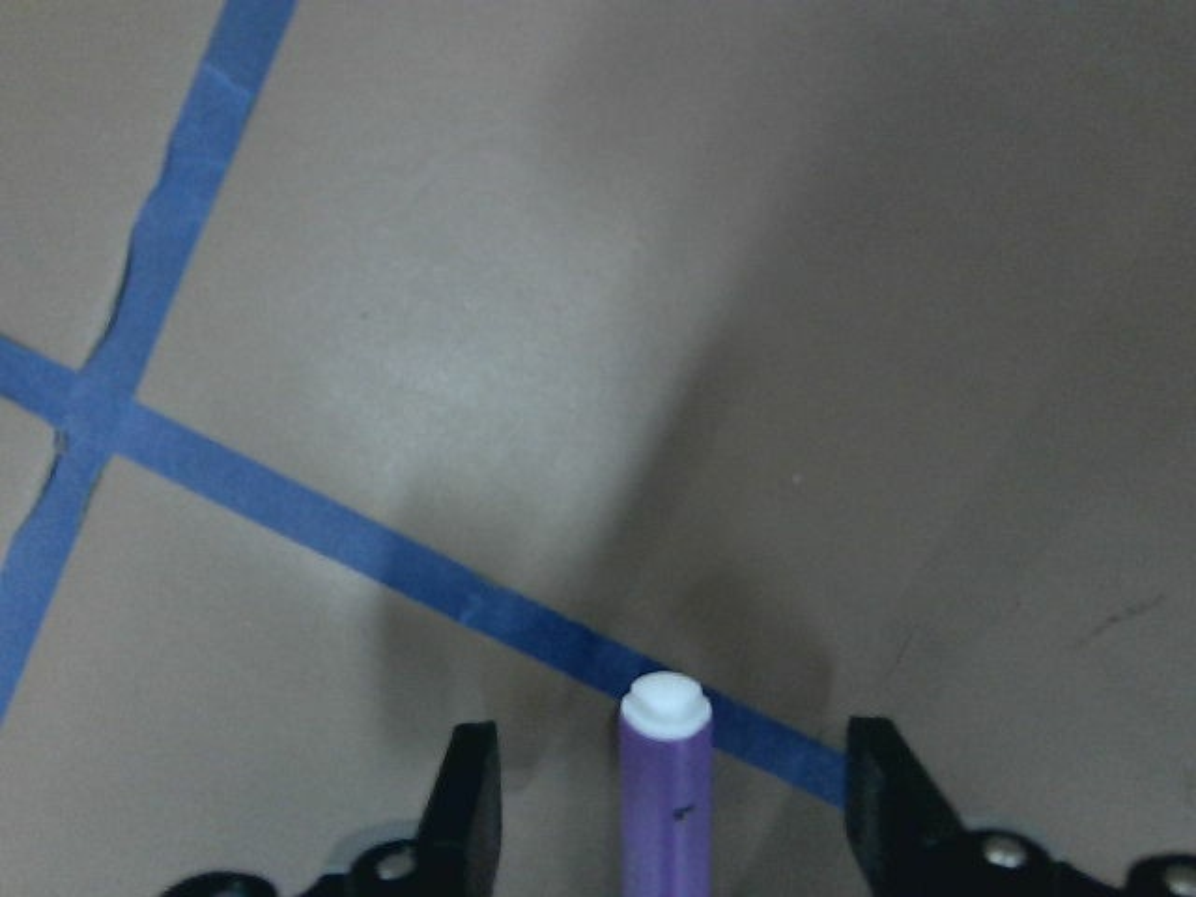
- Kindly provide the distance between the white end cap @ [666, 709] and the purple pen @ [666, 746]. Answer in millimetres.
= 6
- Width across the white end cap, please. Answer in millimetres.
= 15
- Please tell me the depth of the white end cap as seen from the camera. Answer in millimetres.
= 147
